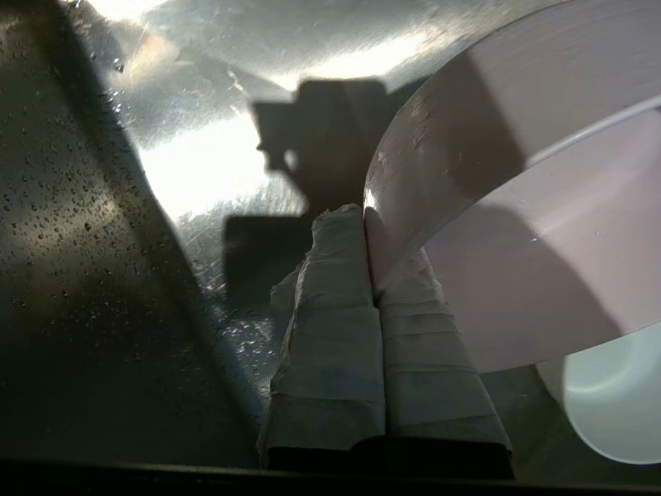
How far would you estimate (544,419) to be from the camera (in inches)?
11.25

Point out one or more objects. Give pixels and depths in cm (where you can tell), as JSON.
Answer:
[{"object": "pink bowl", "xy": [568, 207]}, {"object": "white bowl", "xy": [657, 392], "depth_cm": 27.2}]

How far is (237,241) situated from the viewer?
9.14 inches

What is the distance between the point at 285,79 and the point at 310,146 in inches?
1.34

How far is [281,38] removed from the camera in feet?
0.678

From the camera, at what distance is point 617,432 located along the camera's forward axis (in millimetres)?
262

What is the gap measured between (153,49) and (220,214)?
0.081 meters

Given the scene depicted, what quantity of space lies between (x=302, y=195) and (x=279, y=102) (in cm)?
4.8

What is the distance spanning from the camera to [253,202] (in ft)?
0.753

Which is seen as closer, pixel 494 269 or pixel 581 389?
pixel 494 269

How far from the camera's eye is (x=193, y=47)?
202 millimetres

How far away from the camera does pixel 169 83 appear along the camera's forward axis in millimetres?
203

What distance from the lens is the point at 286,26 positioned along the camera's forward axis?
8.09 inches

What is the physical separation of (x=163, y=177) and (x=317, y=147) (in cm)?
7.7

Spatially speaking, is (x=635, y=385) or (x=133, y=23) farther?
(x=635, y=385)

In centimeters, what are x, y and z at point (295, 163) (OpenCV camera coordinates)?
(-1.8, -4.2, 22.7)

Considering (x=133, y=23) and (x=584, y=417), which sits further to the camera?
(x=584, y=417)

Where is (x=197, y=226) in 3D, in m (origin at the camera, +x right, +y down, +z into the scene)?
(-0.068, -0.011, 0.226)
